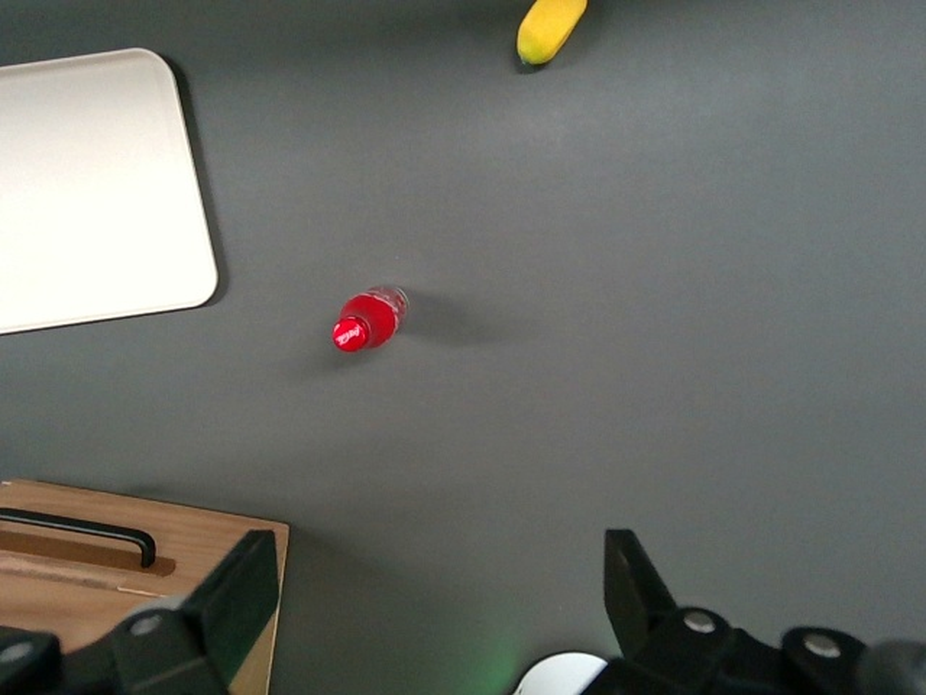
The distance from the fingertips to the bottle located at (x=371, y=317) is 33.2 centimetres.
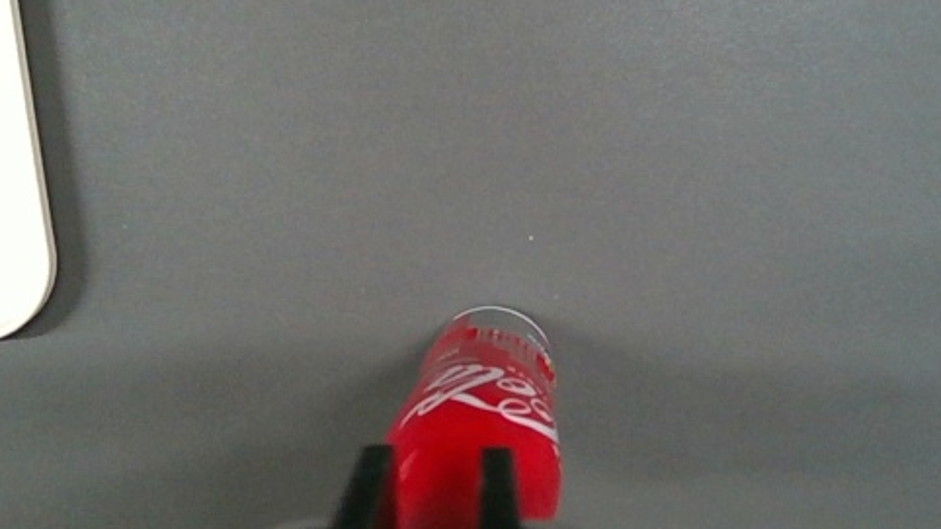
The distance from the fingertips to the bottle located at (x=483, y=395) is 4.1 centimetres.
